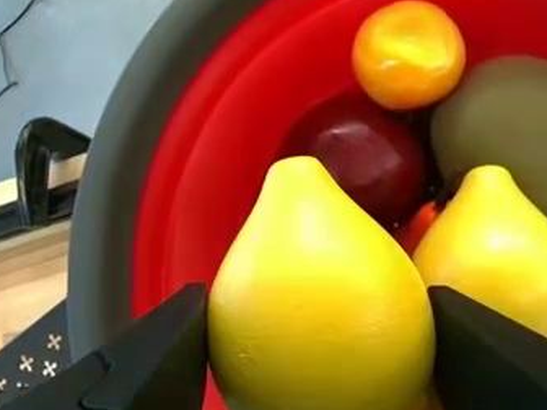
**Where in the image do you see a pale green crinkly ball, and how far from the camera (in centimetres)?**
I can't see the pale green crinkly ball here.

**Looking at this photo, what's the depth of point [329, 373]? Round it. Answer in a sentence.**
The camera is 8 cm from point [329, 373].

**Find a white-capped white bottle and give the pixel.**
No white-capped white bottle in view, so I can't say.

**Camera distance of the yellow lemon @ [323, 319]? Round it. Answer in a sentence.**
The camera is 8 cm from the yellow lemon @ [323, 319].

